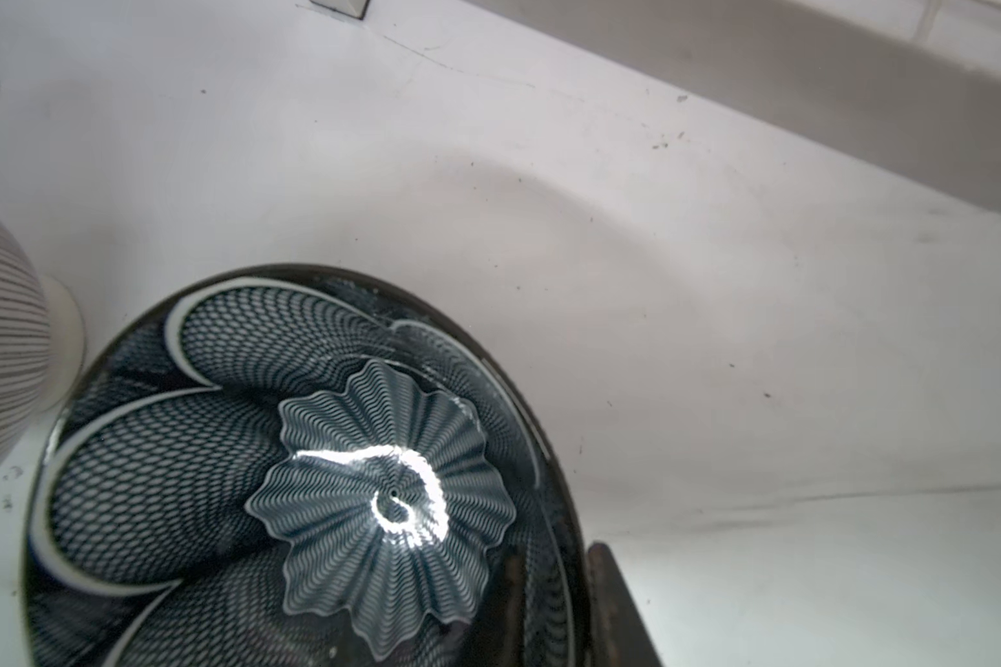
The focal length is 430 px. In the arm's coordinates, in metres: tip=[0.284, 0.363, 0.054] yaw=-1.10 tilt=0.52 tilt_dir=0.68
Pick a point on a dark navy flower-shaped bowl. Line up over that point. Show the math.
Dark navy flower-shaped bowl: pixel (297, 476)
Going straight down, the gripper lands at: (545, 569)
Offset right in the picture ≈ -0.076 m
Offset up in the picture ≈ 0.010 m
Picture right, in the arm's axes = (cos(yaw), sin(yaw)) = (cos(-1.10), sin(-1.10)) = (0.454, -0.891)
Picture up, in the arm's axes = (-sin(yaw), cos(yaw)) = (0.891, 0.454)
Move = offset right × picture right + offset up × picture up = -0.076 × (0.454, -0.891) + 0.010 × (0.891, 0.454) = (-0.026, 0.072) m
Target = tip + move = (0.284, 0.363) + (-0.026, 0.072) = (0.258, 0.435) m
Length of the move = √((-0.026)² + 0.072²) = 0.077 m
Lined up before the move (within 0.02 m)? 0.077 ≥ 0.02, so no
